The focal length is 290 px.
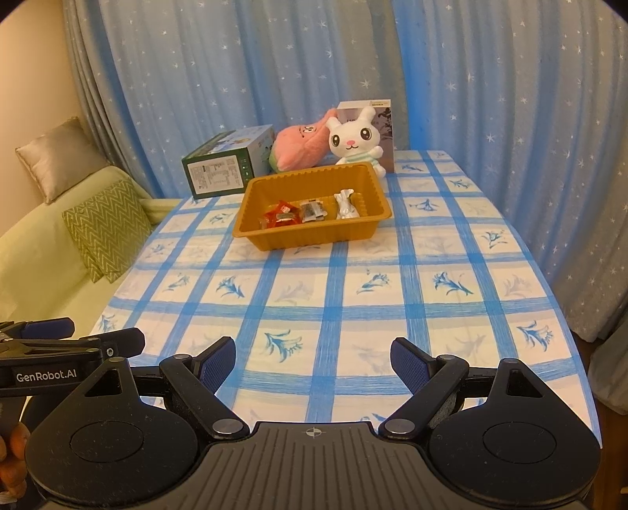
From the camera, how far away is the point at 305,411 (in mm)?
301

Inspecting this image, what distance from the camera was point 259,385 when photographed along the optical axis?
33.5 centimetres

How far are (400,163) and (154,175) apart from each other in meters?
1.276

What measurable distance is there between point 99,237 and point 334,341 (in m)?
1.209

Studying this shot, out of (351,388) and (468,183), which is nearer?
(351,388)

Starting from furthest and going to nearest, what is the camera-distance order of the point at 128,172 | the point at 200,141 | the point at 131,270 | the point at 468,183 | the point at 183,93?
1. the point at 128,172
2. the point at 200,141
3. the point at 183,93
4. the point at 468,183
5. the point at 131,270

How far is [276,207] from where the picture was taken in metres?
0.642

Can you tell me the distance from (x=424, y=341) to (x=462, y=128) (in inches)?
28.90

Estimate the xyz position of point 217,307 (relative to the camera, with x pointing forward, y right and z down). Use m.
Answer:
(0.447, -0.152, 0.058)

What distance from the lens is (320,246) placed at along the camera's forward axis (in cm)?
52.3

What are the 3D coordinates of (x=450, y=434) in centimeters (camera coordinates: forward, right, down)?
(5.1, 2.9, 3.5)

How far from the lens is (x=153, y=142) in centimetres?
121.2

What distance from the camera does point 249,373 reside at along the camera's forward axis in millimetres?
350

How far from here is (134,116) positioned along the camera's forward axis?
3.622ft

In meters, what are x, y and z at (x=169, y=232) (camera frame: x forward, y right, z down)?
(0.651, -0.351, -0.094)

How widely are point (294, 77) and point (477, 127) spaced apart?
1.997ft

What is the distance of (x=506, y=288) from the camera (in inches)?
14.88

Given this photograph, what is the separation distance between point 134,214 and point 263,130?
32.63 inches

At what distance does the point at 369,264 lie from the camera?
470 millimetres

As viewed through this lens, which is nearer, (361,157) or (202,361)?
(202,361)

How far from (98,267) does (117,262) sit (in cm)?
12.5

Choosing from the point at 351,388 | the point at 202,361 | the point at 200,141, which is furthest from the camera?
the point at 200,141

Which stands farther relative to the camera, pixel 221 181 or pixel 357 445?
pixel 221 181
